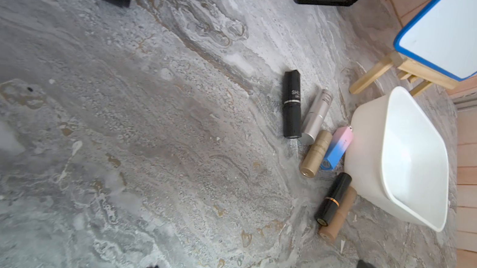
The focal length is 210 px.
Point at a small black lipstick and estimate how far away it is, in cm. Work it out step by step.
Position in the image: (292, 95)
Edges: (290, 71), (292, 138)
Apparent size = sqrt((292 - 290)**2 + (138 - 71)**2) = 67 px
Real size ~ 7.5 cm
Distance = focal length * real size / apparent size = 210 * 7.5 / 67 = 23.5 cm
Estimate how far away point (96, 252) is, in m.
0.145
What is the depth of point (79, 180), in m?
0.143
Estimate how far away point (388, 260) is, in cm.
36.8
